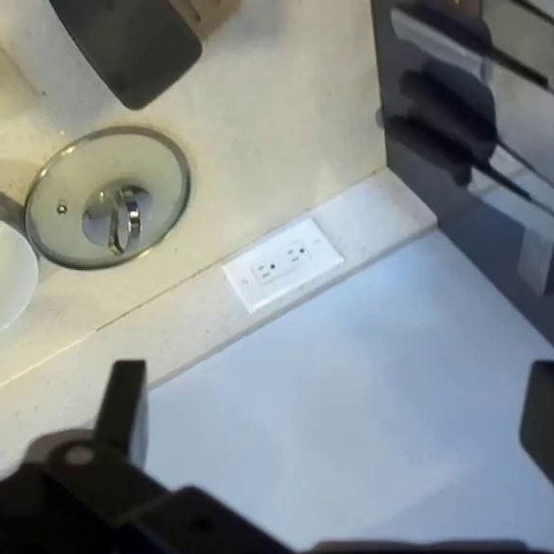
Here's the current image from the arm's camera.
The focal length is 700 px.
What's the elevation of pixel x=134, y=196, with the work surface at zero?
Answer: Around 17 mm
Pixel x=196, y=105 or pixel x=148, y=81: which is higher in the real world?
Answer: Pixel x=148, y=81
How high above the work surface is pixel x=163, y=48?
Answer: Around 60 mm
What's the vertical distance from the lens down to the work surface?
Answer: Around 504 mm
